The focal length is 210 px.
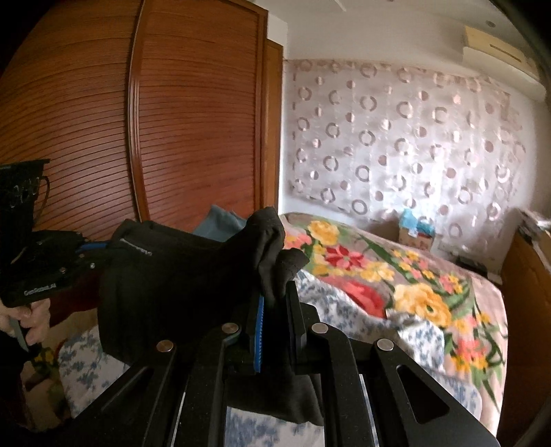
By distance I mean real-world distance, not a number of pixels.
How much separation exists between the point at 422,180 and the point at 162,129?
1745mm

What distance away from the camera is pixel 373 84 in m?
1.288

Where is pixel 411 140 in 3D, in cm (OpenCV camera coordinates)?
(106.4, -75.3, 130.8)

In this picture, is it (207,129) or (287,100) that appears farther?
(287,100)

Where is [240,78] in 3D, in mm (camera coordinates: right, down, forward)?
(-151, -755, 819)

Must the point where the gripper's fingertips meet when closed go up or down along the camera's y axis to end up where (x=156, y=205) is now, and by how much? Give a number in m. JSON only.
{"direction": "up", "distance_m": 0.162}

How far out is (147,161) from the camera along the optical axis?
0.657 metres

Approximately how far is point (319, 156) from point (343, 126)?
0.373 m

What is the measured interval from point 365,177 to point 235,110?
123.9 cm

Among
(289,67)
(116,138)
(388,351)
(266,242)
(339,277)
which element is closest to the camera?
(388,351)

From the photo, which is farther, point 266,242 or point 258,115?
point 258,115

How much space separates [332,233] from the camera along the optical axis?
1.159m

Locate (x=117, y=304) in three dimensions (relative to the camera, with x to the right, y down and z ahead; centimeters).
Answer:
(-11.3, 4.8, 12.5)

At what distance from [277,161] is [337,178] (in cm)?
64.4

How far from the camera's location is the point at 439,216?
54.30 inches

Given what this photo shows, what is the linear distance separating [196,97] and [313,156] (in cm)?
140.0

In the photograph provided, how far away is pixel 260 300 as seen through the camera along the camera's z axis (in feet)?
0.330

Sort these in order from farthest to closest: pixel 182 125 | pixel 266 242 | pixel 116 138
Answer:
pixel 182 125 → pixel 116 138 → pixel 266 242

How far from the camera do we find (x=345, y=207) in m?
1.894

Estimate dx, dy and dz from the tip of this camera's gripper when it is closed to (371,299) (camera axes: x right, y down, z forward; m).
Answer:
(0.374, 0.197, 0.625)

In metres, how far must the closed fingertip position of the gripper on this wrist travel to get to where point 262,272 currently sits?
0.023

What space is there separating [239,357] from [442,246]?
75.08 inches

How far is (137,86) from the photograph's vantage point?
499 millimetres

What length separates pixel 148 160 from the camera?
2.157 ft

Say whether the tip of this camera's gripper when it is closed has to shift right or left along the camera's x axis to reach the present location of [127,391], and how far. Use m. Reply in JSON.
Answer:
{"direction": "left", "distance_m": 0.047}

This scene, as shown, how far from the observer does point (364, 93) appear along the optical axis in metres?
1.364
